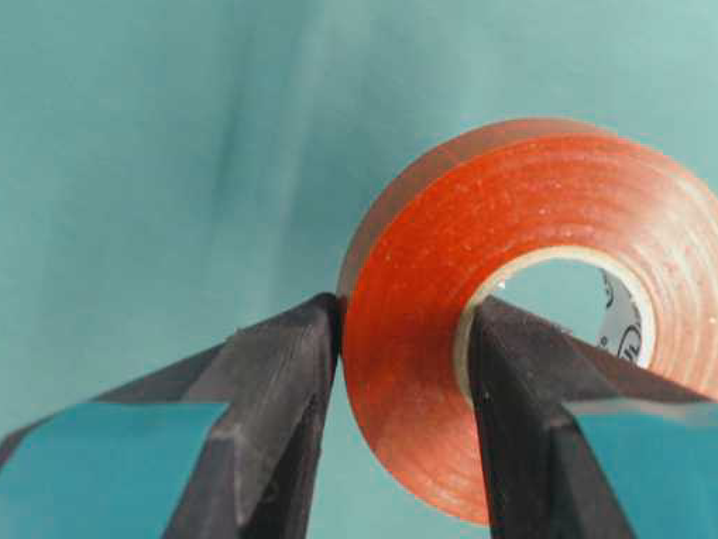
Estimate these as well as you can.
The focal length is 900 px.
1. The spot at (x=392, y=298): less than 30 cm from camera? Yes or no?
Yes
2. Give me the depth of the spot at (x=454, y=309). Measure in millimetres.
About 136 mm.
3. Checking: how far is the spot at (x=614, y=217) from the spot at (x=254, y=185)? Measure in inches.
That's roughly 4.2 in.
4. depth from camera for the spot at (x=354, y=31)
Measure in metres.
The camera is 0.215 m from the spot at (x=354, y=31).
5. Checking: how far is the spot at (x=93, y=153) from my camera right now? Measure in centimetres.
The depth is 20.9 cm.
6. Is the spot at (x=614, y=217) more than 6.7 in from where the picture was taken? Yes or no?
No
